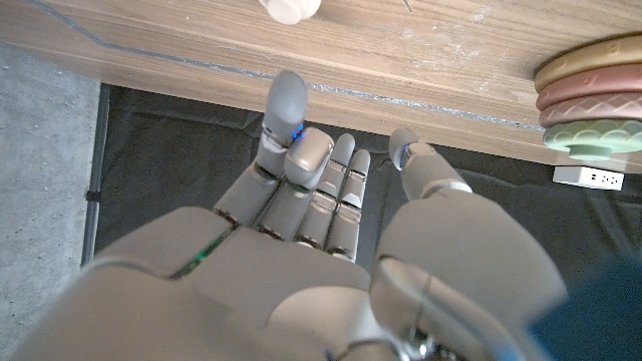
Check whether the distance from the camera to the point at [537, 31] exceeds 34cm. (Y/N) N
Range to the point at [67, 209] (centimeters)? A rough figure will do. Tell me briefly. Looking through the camera, the point at [67, 209] is about 54cm away.
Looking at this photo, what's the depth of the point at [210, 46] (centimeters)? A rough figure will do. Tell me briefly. The point at [210, 46] is at a depth of 28cm.
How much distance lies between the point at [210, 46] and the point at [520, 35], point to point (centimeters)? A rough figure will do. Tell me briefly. A straight line from the point at [210, 46] to the point at [520, 35] would be 32cm long.
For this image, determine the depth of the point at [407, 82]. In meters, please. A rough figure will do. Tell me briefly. From where the picture was taken, the point at [407, 82] is about 0.29m away.
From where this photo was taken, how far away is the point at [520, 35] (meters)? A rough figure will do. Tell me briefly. The camera sees the point at [520, 35] at a depth of 0.18m.
